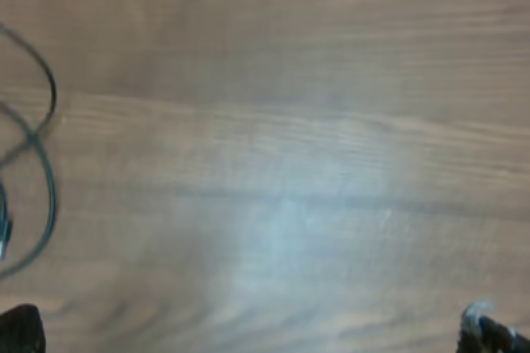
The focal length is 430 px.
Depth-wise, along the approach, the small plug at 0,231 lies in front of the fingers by 0.196 meters.
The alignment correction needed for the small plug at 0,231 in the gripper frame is 0.191 meters to the left and 0.100 meters down.
